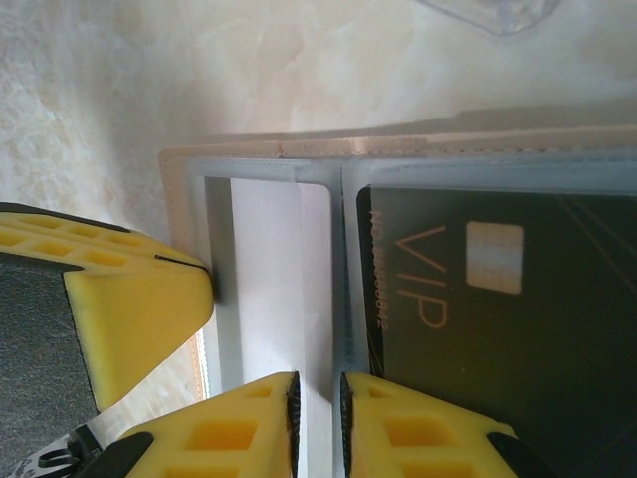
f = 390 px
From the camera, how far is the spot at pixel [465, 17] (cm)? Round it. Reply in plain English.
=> Somewhere near 6 cm.
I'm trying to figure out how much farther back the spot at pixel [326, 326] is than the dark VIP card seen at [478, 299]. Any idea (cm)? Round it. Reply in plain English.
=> I'd say 3 cm.
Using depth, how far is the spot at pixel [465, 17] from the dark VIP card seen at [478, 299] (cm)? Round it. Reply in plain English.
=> Best guess: 5 cm.
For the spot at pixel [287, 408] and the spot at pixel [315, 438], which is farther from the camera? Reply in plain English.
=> That's the spot at pixel [315, 438].
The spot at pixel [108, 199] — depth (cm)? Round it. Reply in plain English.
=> The spot at pixel [108, 199] sits about 20 cm away.
